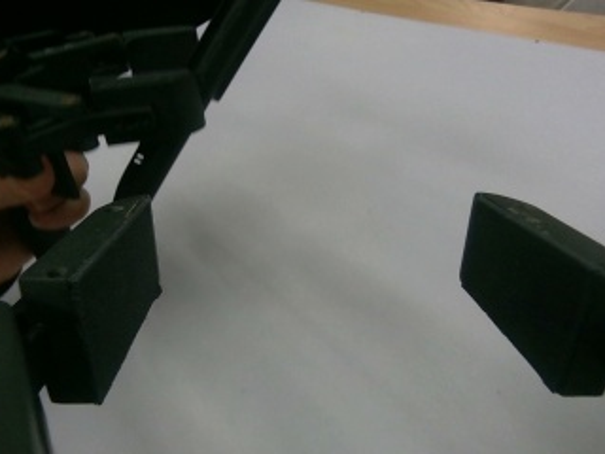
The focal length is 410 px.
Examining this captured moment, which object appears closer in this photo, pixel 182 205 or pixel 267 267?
pixel 267 267

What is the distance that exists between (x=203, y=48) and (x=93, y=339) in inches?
5.07

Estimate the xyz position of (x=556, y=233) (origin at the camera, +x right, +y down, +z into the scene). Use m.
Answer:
(0.050, 0.001, 0.083)

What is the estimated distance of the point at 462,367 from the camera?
21.1cm

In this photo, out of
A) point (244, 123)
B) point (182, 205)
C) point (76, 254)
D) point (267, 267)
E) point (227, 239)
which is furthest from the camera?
point (244, 123)

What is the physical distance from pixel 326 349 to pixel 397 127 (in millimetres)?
198

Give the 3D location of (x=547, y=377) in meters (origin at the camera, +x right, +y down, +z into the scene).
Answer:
(0.048, 0.029, 0.082)

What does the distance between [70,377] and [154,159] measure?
114 mm

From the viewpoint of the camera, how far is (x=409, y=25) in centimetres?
45.0

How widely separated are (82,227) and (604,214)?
283 millimetres

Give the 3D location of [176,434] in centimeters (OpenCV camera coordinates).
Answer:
(-6.7, 11.1, 21.5)

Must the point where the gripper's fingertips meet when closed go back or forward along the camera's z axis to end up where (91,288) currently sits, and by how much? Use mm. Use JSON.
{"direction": "back", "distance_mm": 43}

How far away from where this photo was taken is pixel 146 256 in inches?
3.66

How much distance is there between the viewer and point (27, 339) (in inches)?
2.52

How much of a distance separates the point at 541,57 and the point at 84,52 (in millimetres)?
365

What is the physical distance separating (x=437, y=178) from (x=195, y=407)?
0.715ft

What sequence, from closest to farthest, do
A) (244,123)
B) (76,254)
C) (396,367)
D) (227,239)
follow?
(76,254) < (396,367) < (227,239) < (244,123)

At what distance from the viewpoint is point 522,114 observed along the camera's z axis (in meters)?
0.324

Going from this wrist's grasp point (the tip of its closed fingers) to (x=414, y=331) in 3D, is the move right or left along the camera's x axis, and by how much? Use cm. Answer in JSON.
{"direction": "right", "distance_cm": 5.8}

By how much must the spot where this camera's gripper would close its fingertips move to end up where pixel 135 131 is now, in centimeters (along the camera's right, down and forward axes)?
(-6.6, -4.3, 4.0)

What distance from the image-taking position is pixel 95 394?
7.1 centimetres

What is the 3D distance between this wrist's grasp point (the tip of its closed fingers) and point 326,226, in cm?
17.7

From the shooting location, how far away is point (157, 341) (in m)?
0.254

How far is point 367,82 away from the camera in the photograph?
15.52 inches

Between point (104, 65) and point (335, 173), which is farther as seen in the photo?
point (335, 173)

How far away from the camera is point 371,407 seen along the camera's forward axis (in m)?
0.207

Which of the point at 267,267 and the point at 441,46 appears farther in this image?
the point at 441,46
